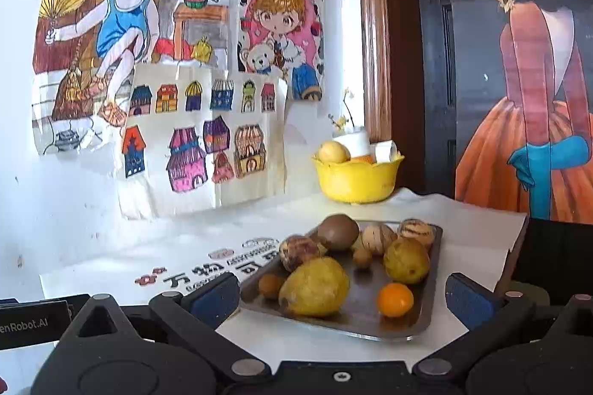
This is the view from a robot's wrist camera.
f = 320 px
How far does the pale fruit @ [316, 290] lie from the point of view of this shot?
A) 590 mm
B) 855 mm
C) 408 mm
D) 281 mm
D
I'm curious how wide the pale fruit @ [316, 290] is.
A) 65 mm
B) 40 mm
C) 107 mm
A
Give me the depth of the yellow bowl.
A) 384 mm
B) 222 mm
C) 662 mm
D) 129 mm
C
